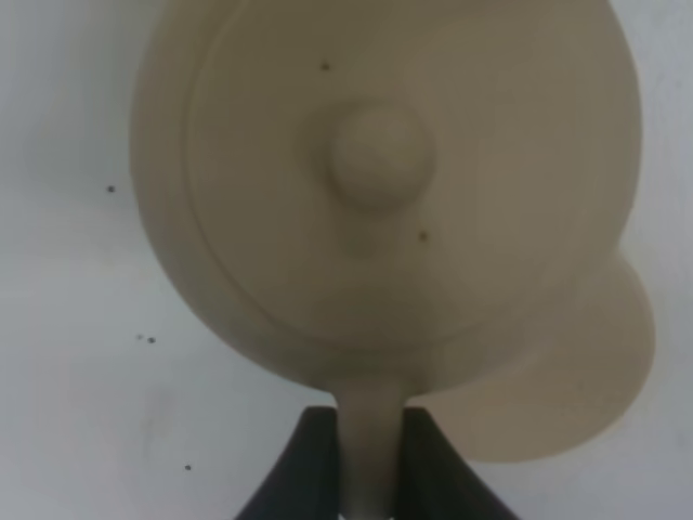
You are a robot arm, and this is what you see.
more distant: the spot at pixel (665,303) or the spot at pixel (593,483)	the spot at pixel (593,483)
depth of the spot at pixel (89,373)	279mm
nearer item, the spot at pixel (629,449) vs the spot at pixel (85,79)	the spot at pixel (85,79)
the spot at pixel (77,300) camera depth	270mm
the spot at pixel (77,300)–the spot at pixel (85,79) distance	89mm
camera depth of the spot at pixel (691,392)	276mm
